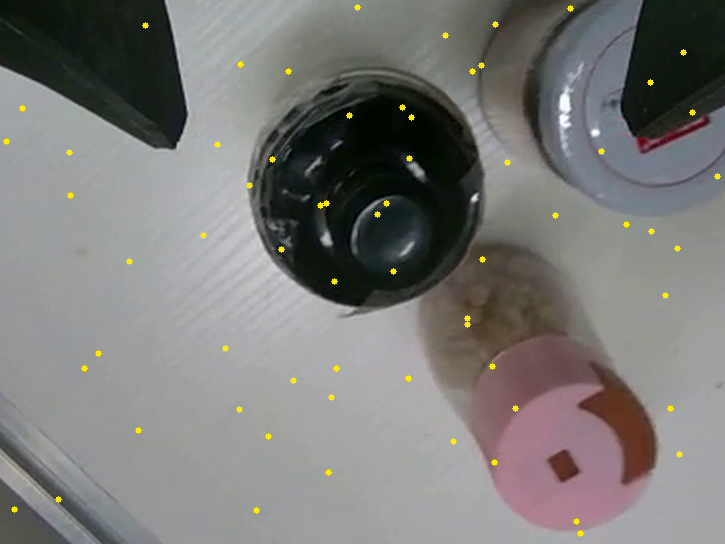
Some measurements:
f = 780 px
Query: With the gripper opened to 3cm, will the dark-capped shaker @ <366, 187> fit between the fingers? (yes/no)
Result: no
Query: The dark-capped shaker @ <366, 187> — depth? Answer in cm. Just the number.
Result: 18
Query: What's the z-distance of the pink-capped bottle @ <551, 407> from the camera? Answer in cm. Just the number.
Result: 21
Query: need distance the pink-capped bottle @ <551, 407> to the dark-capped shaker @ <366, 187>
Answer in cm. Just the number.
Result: 8
